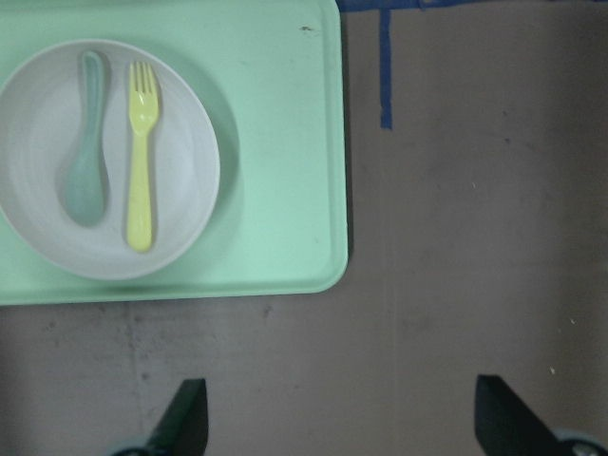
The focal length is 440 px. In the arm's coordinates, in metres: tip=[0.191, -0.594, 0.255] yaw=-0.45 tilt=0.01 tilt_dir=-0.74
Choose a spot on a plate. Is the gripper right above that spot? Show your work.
Plate: pixel (41, 97)
Going straight down, the gripper lands at: (319, 262)
Offset right in the picture ≈ -0.237 m
Offset up in the picture ≈ 0.152 m
Picture right, in the arm's axes = (cos(yaw), sin(yaw)) = (cos(-0.45), sin(-0.45)) = (0.900, -0.435)
Picture up, in the arm's axes = (-sin(yaw), cos(yaw)) = (0.435, 0.900)
Move = offset right * picture right + offset up * picture up = -0.237 * (0.900, -0.435) + 0.152 * (0.435, 0.900) = (-0.147, 0.240) m
Goal = tip + move = (0.191, -0.594) + (-0.147, 0.240) = (0.044, -0.354) m
Distance to move = sqrt((-0.147)^2 + 0.240^2) = 0.281 m
Lined up (within 0.02 m)? 0.281 >= 0.02, so no
